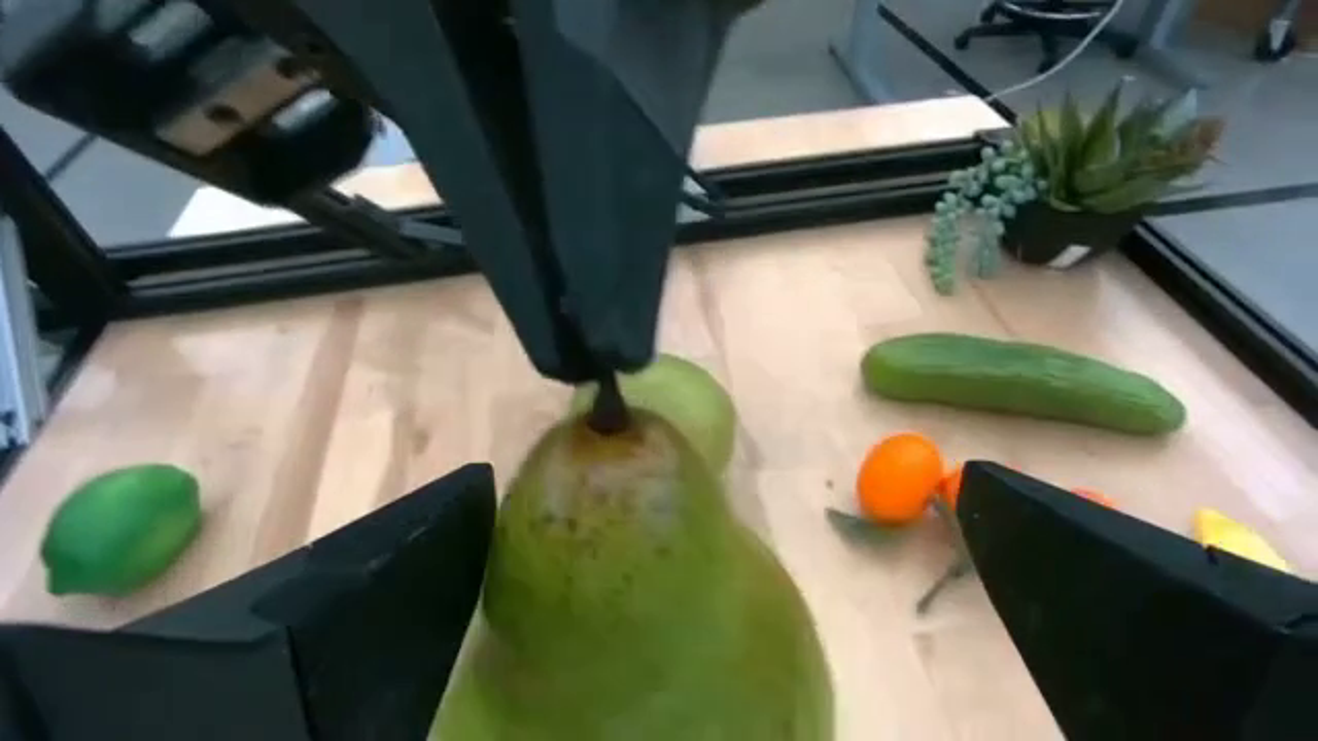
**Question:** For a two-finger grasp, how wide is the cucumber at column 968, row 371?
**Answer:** 3.9 centimetres

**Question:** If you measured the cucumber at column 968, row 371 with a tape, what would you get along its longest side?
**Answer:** 16.0 centimetres

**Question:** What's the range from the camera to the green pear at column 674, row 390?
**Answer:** 30.6 centimetres

